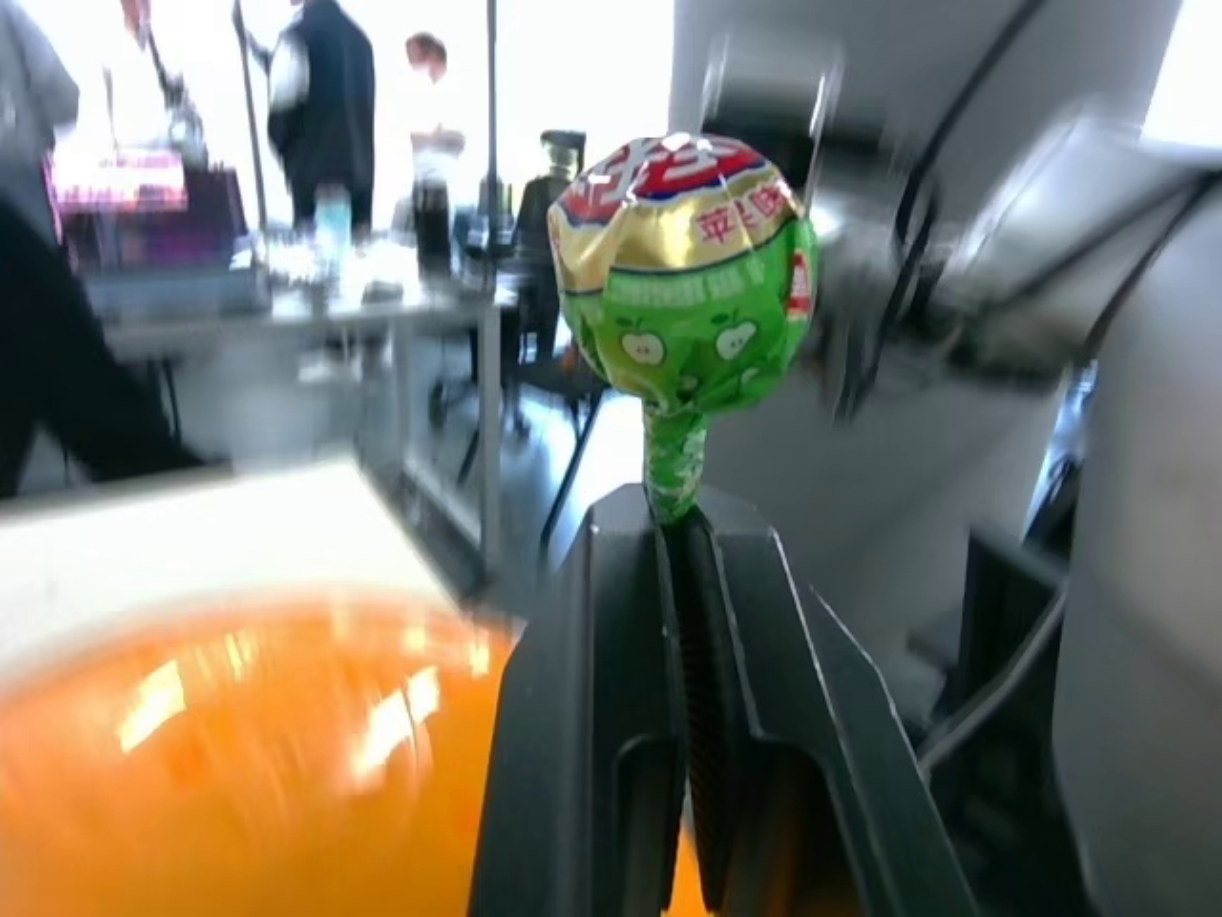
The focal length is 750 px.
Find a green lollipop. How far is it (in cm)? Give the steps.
Pixel: (680, 266)
Edges: (586, 362), (814, 258)
Size in pixels = sqrt((814 - 586)**2 + (362 - 258)**2) = 251 px
Real size ~ 2.6 cm
Distance from the camera = focal length * real size / size in pixels = 750 * 2.6 / 251 = 7.8 cm
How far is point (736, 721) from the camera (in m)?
0.061
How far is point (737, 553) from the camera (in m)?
0.076
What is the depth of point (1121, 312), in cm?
26.1
